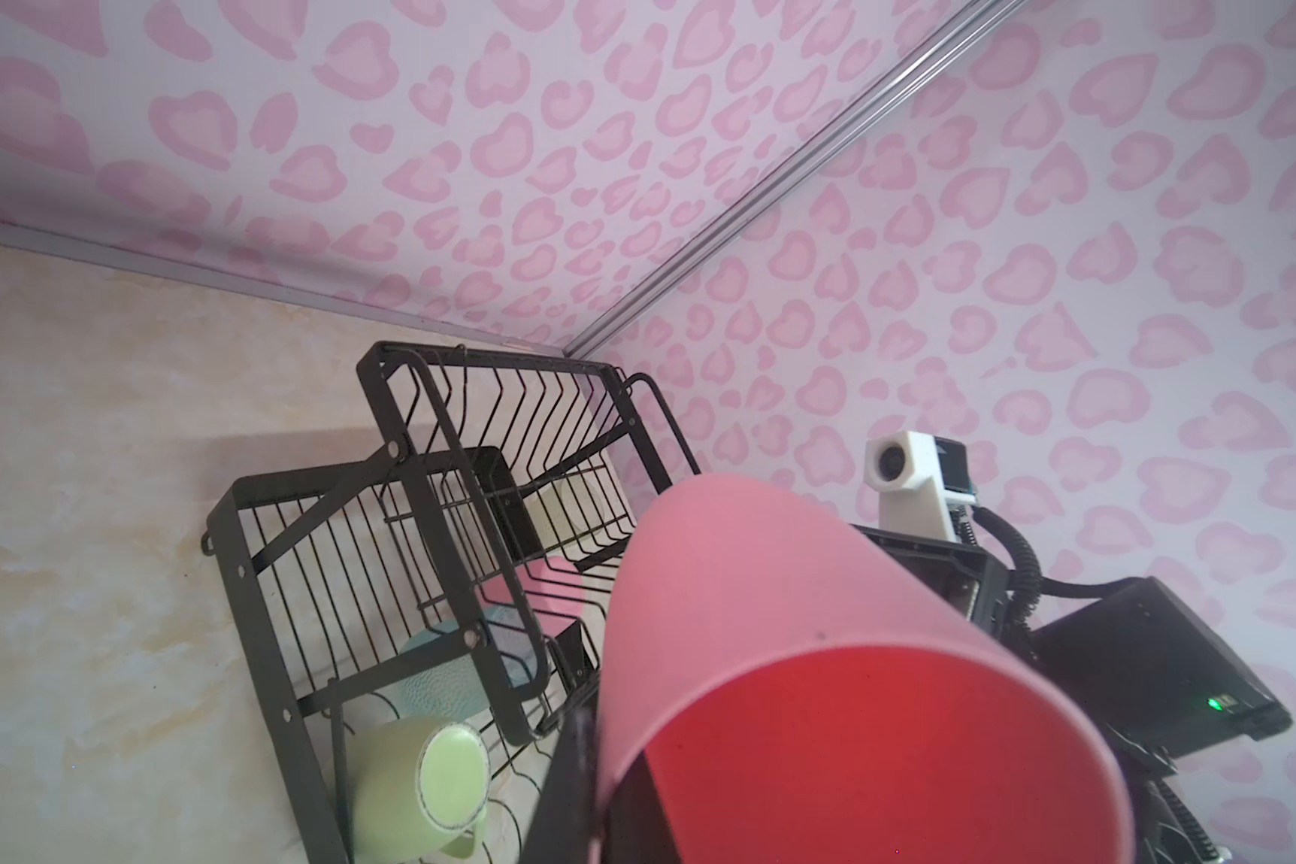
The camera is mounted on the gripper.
### Cutting a strip off one side of this photo to lose the pink tumbler but keep the pale-green mug, which side should I cut, right or left?
[1] left
[2] right
2

### If the pink tumbler slid into the pale-green mug, which way would the pale-green mug get knocked from the camera's view, right or left?
[1] right
[2] left
2

### Dragging both straight at the camera, does the pink tumbler reach it after the pale-green mug?
[1] yes
[2] no
2

